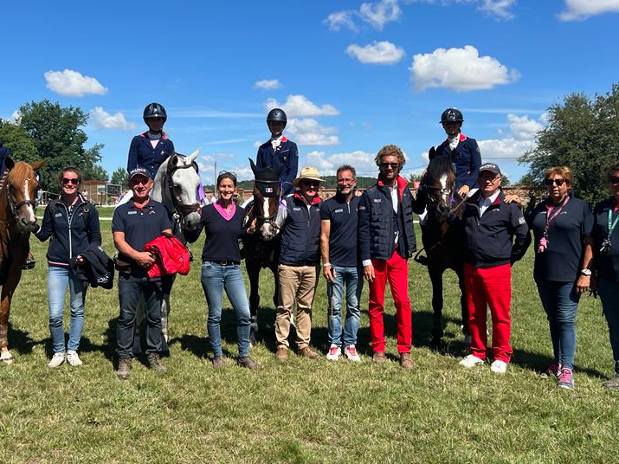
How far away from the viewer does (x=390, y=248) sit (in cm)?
641

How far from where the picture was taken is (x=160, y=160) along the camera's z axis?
741cm

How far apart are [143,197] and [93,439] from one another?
2.77 metres

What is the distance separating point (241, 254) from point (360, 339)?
2.31 metres

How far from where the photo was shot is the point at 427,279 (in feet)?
46.3

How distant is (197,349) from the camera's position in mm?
7122

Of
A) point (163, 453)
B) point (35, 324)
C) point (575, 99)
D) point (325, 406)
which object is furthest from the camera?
point (575, 99)

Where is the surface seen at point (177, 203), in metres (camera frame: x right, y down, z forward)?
(-1.72, -0.38, 6.26)

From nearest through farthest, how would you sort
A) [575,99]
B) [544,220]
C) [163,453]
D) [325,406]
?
1. [163,453]
2. [325,406]
3. [544,220]
4. [575,99]

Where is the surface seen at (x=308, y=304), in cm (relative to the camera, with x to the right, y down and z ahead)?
(-3, 99, 683)

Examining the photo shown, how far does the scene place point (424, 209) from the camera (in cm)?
736

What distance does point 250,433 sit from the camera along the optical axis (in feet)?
15.2

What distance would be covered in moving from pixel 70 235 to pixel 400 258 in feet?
13.8

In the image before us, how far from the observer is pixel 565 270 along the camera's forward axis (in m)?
6.01

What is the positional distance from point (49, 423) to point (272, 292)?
24.1 feet

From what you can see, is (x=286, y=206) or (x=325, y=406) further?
(x=286, y=206)

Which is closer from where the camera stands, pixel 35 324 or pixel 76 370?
pixel 76 370

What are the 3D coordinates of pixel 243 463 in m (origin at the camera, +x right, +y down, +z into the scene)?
(-0.55, 1.89, 4.08)

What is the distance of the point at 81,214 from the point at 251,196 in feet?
7.35

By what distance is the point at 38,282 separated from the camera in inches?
467

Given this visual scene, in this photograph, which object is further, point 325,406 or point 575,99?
point 575,99

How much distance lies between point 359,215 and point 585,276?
8.67ft

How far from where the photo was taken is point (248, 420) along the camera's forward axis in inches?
192
